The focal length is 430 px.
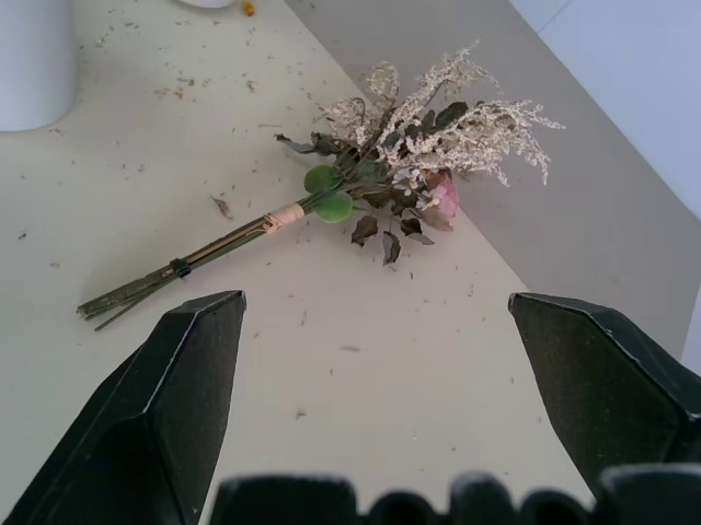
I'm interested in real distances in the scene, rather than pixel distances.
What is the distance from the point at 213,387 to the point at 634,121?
70.8cm

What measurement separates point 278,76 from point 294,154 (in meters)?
0.082

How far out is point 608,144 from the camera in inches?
24.70

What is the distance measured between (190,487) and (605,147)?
0.718 meters

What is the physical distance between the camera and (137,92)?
29.1 centimetres

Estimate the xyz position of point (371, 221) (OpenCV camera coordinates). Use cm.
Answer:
(1.9, -2.9, 31.3)

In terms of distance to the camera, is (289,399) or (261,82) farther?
(261,82)

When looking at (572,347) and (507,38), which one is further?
(507,38)

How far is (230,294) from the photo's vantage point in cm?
9.6

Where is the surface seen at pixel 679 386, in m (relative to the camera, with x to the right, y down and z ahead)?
(0.048, 0.018, 0.061)

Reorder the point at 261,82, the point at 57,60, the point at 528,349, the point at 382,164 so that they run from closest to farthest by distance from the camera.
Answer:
the point at 528,349 < the point at 57,60 < the point at 382,164 < the point at 261,82

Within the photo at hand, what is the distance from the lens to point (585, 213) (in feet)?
1.694

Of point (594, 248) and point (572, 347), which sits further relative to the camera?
point (594, 248)

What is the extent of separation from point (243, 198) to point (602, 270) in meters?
0.406

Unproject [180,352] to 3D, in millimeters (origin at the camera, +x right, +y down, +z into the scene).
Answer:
(-26, 14, 68)

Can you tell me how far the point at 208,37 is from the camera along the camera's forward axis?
13.48 inches

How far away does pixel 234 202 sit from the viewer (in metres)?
0.292

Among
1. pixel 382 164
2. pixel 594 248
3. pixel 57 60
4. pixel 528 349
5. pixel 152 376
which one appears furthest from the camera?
pixel 594 248

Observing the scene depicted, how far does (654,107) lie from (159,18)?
0.613 m

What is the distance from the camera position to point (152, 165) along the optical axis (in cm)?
27.5

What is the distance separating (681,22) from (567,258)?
34.1 centimetres

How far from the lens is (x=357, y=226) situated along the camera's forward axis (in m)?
0.315

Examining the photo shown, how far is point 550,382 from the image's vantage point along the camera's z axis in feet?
0.288
